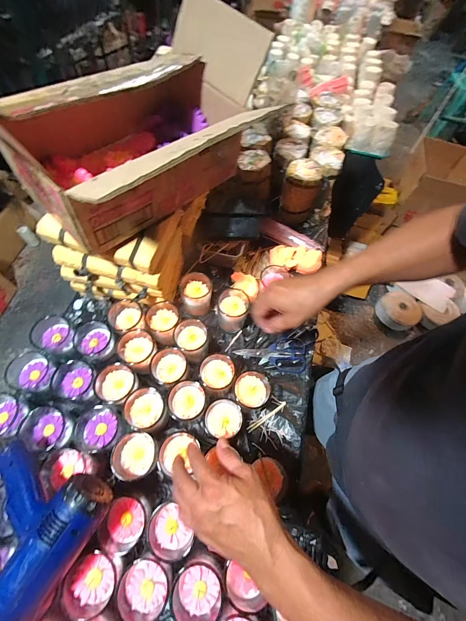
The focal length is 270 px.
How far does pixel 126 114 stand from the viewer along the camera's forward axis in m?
0.566

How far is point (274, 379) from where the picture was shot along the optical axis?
0.597 metres

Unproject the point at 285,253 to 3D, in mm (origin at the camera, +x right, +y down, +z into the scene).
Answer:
(138, -150, 703)

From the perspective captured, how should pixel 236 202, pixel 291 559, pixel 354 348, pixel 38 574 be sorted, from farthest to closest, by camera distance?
1. pixel 354 348
2. pixel 236 202
3. pixel 38 574
4. pixel 291 559

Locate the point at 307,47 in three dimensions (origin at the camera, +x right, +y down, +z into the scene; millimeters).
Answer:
(334, -1172, 1193)

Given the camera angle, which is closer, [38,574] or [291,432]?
[38,574]

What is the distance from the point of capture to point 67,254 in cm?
50.2

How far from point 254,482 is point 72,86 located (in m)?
0.612

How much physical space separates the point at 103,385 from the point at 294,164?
2.250 ft

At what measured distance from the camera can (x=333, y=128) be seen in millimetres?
780

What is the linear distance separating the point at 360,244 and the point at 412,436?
4.995ft

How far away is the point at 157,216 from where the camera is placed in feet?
1.588

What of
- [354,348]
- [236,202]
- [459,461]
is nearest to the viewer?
[459,461]

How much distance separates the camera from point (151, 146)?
1.816ft

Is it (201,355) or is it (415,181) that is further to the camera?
(415,181)

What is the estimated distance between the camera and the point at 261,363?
2.004 feet

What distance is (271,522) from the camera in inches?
10.93

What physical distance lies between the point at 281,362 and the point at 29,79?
1865 mm

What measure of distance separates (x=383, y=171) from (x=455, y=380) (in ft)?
8.151

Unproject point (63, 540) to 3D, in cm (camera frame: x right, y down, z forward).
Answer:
(-20.7, 28.1, 32.7)

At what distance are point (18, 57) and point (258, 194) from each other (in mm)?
1456

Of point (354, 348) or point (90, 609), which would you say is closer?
point (90, 609)

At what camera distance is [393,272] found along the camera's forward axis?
1.297 ft
